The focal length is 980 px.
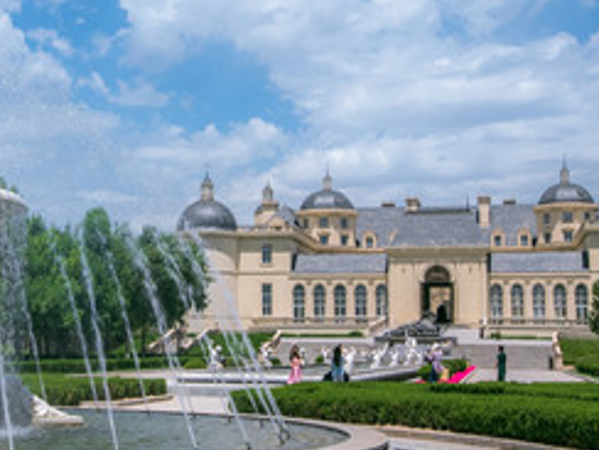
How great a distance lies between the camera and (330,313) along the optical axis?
7919 centimetres

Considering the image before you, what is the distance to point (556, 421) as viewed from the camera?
14999 mm

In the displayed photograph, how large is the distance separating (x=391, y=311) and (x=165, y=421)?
62578mm

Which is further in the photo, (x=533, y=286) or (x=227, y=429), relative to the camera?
(x=533, y=286)

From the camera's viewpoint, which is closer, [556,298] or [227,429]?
[227,429]

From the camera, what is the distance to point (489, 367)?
49.3m

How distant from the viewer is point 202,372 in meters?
42.5

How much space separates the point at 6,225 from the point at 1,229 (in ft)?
0.36

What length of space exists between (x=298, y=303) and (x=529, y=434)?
212ft

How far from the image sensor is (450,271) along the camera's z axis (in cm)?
7679

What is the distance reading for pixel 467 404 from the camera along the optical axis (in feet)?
55.9

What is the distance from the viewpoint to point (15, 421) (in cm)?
1266

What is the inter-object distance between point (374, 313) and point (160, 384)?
4970cm

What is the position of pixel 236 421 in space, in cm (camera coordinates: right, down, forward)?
(-97, 302, 1517)

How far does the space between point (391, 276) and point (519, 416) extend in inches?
2415

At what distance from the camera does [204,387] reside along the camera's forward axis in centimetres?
3128

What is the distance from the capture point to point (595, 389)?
70.8ft

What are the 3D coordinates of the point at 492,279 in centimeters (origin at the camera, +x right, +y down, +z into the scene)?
(1506, 420, 7692)

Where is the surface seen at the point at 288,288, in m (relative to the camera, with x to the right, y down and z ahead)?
(-0.91, 5.18, 79.88)

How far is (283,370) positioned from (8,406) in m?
33.0
